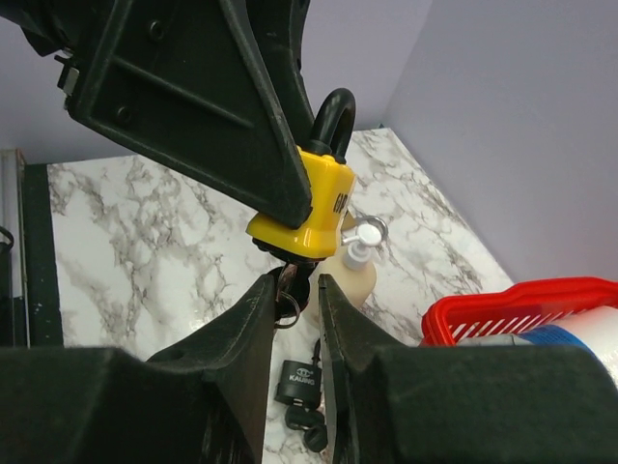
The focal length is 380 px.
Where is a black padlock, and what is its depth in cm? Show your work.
Pixel: (299, 381)
Edge pixels: (297, 402), (305, 363)
Size in the image = √((305 − 297)² + (402 − 363)²) = 40 px
Physical size ≈ 4.7 cm
Depth = focal length × physical size / size in the image = 380 × 4.7 / 40 = 44.6 cm
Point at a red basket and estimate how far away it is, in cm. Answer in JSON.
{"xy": [533, 304], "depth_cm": 35.9}
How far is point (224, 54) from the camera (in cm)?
12.5
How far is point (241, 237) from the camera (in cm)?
61.6
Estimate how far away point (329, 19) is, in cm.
66.7
